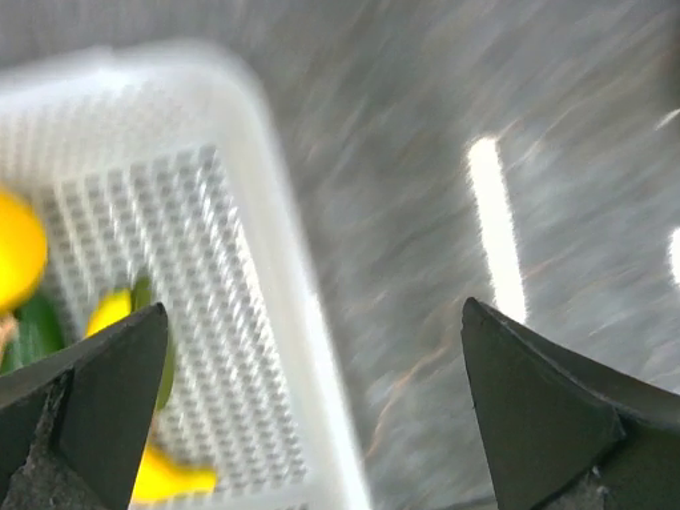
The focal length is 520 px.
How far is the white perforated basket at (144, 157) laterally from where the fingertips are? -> 107 mm to the left, roughly.
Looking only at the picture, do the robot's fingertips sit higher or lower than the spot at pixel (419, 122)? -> In the picture, the robot's fingertips appear lower than the spot at pixel (419, 122).
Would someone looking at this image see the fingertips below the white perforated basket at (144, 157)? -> Yes.
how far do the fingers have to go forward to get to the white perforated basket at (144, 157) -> The white perforated basket at (144, 157) is 170 mm ahead.
